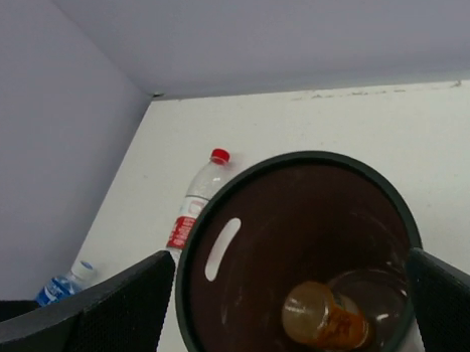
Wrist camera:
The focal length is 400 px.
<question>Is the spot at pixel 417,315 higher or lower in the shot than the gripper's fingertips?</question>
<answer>lower</answer>
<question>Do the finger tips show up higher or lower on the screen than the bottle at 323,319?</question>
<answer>higher</answer>
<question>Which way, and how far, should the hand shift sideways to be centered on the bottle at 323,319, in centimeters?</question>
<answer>2.9 centimeters right</answer>
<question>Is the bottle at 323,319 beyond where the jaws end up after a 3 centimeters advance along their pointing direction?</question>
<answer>yes</answer>
